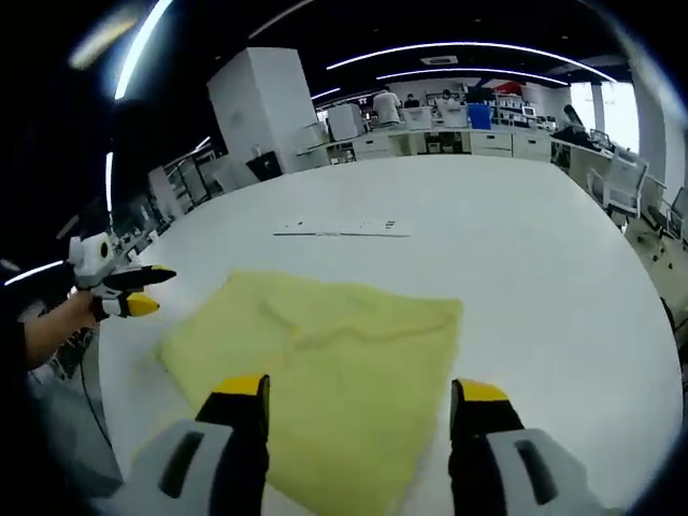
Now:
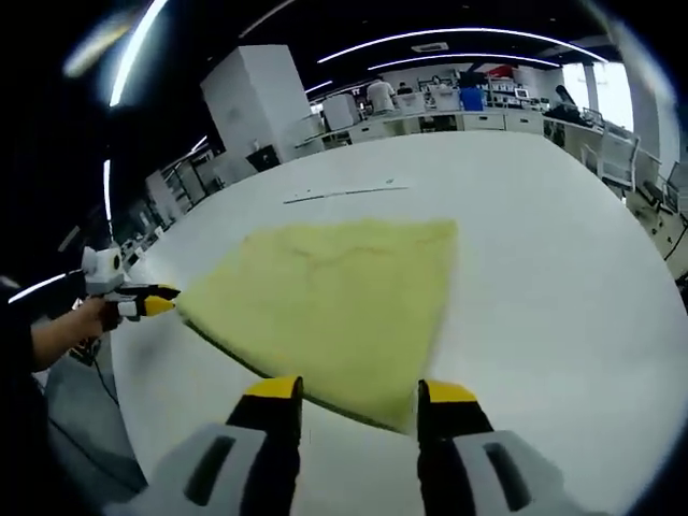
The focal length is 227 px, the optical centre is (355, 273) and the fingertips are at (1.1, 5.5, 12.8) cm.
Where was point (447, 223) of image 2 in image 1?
[450, 302]
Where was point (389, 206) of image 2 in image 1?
[386, 263]
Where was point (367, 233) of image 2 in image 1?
[359, 306]
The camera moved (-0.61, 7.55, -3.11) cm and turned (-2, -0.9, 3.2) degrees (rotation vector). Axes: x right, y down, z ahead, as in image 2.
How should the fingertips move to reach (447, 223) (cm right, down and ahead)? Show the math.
Match in image 1: (450, 302)
Lens distortion: too large to triangulate
Depth: about 25.0 cm
Right of the camera: about 11.0 cm
Down from the camera: about -6.1 cm
From the fingertips = (right, down, depth) - fingertips = (11.0, -6.1, 25.0) - (1.1, 5.5, 12.8) = (9.9, -11.6, 12.2) cm
Between the fingers? no
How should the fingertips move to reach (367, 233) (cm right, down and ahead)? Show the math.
Match in image 1: (359, 306)
Lens distortion: small
Corrected for the turn = (359, 306) rotated by (2, 0.9, -3.2) degrees = (364, 298)
Shift in y = 298 - 233 = 65 px
Pixels from centre = 298 - 273 = 25 px
Depth = (focal length * move down - pixels from centre * move ahead) / shift = (227 * 7.55 - 25 * (-3.11)) / 65 = (1713.85 - (-77.75)) / 65 = 1791.6 / 65 = 27.6 cm
Right of the camera = (x - centre x) * depth / focal length = (367 - 355) * 27.6 / 227 = 1.5 cm
Down from the camera = (y - centre y) * depth / focal length = (233 - 273) * 27.6 / 227 = -4.9 cm
From the fingertips = (right, down, depth) - fingertips = (1.5, -4.9, 27.6) - (1.1, 5.5, 12.8) = (0.4, -10.4, 14.8) cm
Between the fingers? no
